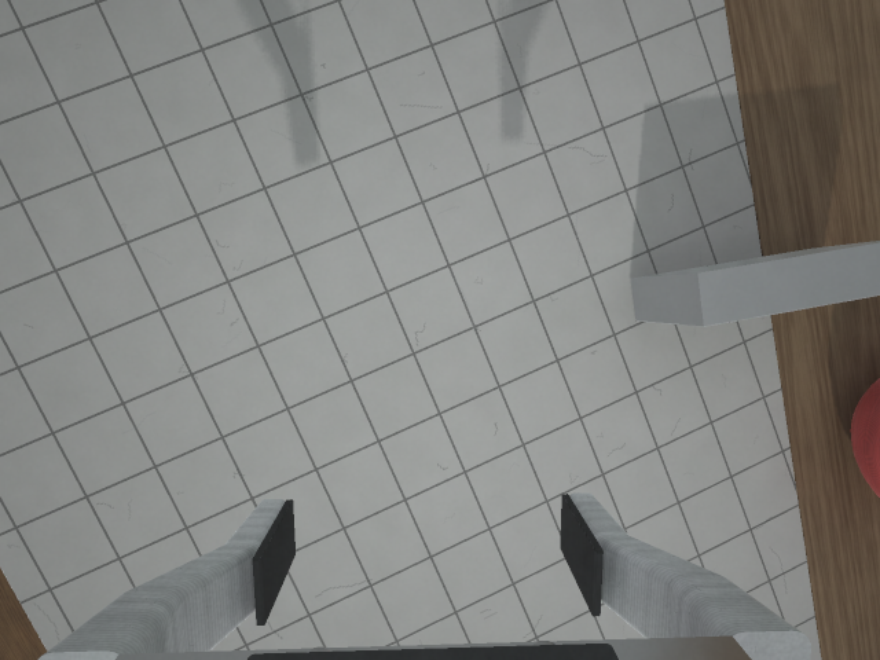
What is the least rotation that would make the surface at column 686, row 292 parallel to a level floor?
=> 90°
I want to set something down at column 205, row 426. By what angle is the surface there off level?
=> 0°
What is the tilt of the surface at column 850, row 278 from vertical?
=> 90°
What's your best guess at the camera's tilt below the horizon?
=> 82°
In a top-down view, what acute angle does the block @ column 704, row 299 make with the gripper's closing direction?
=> 9°
